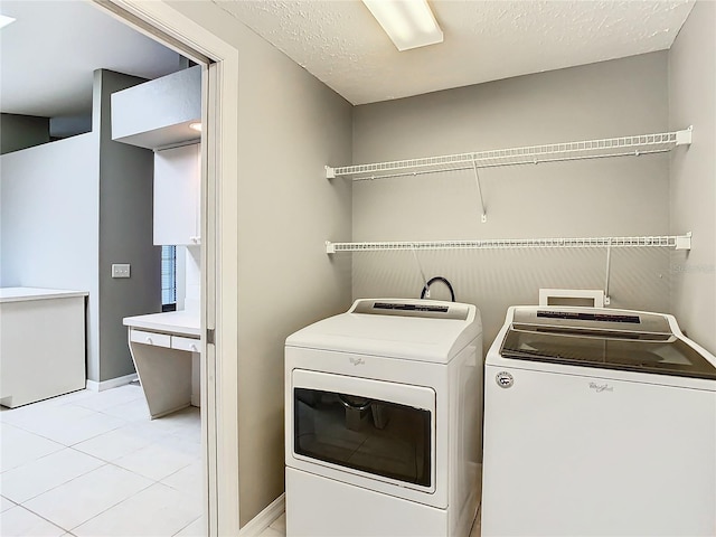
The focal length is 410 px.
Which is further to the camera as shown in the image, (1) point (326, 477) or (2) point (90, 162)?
(2) point (90, 162)

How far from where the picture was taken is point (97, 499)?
2.10 meters

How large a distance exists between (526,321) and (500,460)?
70cm

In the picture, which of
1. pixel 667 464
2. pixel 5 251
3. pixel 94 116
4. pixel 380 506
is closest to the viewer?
pixel 667 464

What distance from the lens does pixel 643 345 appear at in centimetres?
148

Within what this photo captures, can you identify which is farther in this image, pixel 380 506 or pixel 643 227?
pixel 643 227

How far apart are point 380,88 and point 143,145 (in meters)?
1.91

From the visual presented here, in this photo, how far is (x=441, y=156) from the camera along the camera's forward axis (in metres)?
2.42

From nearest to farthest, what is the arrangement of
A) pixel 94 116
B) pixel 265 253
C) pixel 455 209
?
pixel 265 253 → pixel 455 209 → pixel 94 116

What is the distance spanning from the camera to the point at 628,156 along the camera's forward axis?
2.05 meters

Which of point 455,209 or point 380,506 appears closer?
point 380,506

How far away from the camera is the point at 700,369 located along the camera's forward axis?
1224 mm

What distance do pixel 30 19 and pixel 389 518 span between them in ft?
11.8

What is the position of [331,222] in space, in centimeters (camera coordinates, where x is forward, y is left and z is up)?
(246, 16, 28)

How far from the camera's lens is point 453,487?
5.02 feet

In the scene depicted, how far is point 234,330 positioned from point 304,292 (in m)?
0.54

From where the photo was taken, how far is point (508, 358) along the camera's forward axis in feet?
4.69

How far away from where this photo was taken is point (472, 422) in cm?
183

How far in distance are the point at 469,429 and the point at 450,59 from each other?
5.78ft

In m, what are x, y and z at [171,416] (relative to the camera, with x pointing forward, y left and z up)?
(3.14, 1.42, -1.13)

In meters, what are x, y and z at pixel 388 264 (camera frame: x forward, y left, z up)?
(2.62, -0.20, 0.02)

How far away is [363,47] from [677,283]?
5.93ft

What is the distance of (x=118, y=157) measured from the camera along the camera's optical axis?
3.69m
